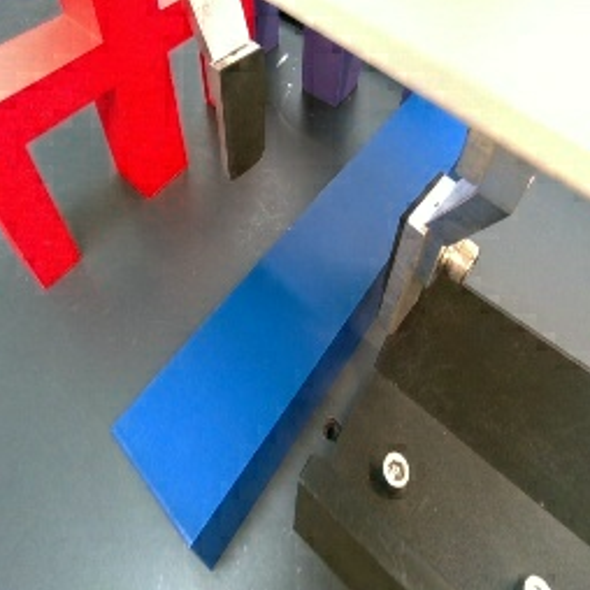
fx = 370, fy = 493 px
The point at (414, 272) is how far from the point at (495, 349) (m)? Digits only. 0.038
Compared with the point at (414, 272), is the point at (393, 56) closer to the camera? Yep
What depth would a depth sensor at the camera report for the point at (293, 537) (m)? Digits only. 0.129
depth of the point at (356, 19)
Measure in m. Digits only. 0.070
